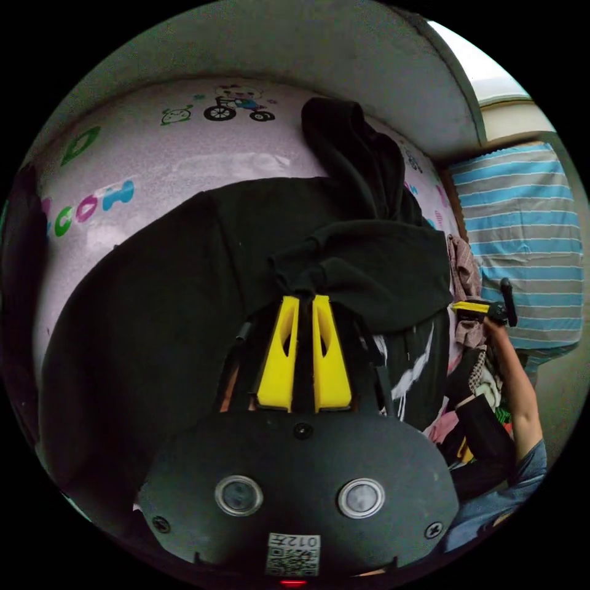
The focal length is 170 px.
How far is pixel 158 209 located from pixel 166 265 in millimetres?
77

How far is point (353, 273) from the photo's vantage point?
0.752ft

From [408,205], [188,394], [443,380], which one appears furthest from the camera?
[443,380]

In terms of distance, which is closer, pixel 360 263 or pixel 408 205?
pixel 360 263

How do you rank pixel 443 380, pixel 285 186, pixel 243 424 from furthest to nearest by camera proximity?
pixel 443 380 → pixel 285 186 → pixel 243 424

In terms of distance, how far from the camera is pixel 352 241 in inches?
9.31

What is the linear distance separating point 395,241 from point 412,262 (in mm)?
74

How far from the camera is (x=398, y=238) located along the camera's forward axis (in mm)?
284

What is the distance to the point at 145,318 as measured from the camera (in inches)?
5.00

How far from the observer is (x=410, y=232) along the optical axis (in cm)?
30.2

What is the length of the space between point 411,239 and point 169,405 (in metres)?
0.47

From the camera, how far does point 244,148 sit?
18.9 centimetres

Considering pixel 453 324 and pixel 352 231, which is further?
pixel 453 324

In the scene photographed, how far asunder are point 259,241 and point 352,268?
0.13 metres

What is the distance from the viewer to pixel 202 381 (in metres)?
0.14

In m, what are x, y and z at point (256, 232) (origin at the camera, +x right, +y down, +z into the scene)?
(-0.045, -0.071, 0.174)

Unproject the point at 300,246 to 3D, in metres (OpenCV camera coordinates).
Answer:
(0.002, -0.061, 0.193)

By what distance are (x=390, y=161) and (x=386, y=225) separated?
207 mm

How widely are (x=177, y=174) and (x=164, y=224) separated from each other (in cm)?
8.4

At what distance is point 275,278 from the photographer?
18.2 centimetres

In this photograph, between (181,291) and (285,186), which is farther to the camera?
(285,186)

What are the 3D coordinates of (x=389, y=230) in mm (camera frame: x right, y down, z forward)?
(161, -121, 266)

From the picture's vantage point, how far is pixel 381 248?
0.26m
